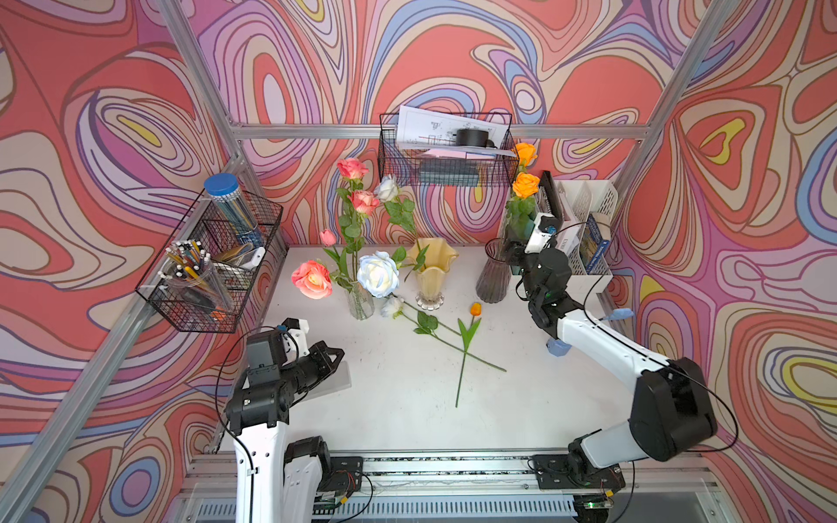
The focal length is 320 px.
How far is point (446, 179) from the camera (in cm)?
84.5
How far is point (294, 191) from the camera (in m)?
1.08
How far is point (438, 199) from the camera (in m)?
1.12
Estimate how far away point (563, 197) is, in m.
1.00
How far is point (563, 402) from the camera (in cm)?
87.4
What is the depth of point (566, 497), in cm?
72.2
